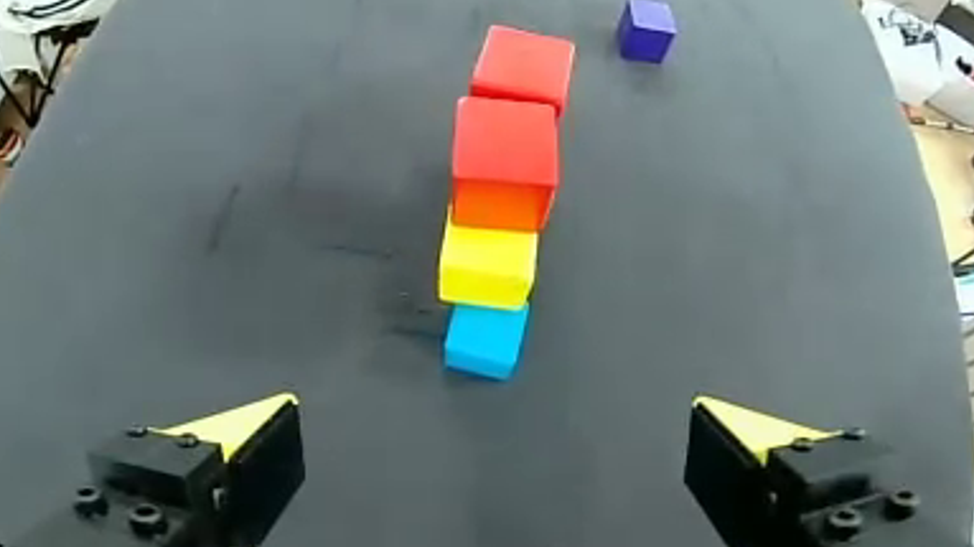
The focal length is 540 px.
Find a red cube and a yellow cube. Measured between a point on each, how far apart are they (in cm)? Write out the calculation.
Red cube: pixel (522, 64), depth ≈ 17.4 cm
Yellow cube: pixel (487, 263), depth ≈ 17.1 cm
Offset across the image ≈ 6.6 cm
Depth offset = 17.4 − 17.1 = 0.3 cm
Straight-line distance = √(offset across the image² + depth offset²) = √(6.6² + 0.3²) = 6.6 cm
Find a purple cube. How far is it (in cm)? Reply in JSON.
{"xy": [647, 34], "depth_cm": 33.1}
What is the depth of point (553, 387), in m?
0.242
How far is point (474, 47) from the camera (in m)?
0.341
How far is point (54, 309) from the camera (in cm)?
22.3
